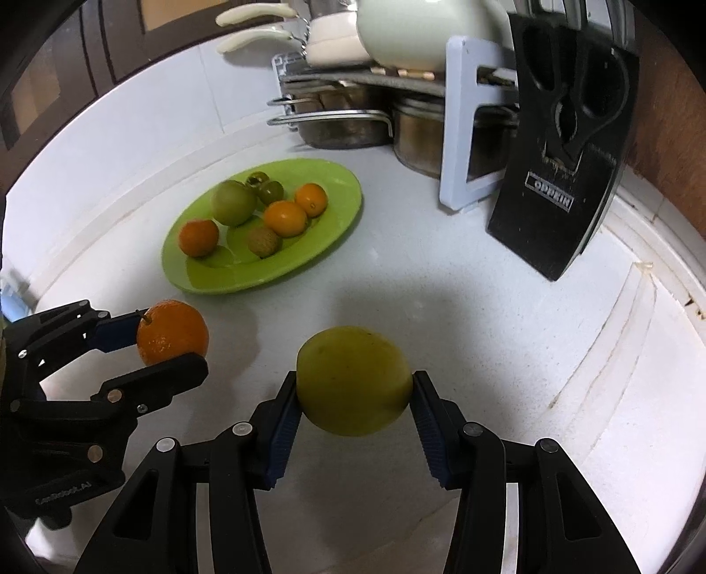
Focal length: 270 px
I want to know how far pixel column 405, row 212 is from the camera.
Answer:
The scene depth at pixel column 405, row 212 is 25.0 cm.
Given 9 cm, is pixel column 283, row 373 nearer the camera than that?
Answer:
No
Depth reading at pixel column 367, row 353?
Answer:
The image puts pixel column 367, row 353 at a depth of 9.9 cm.
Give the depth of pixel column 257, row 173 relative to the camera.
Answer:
Pixel column 257, row 173 appears at a camera distance of 27.7 cm.
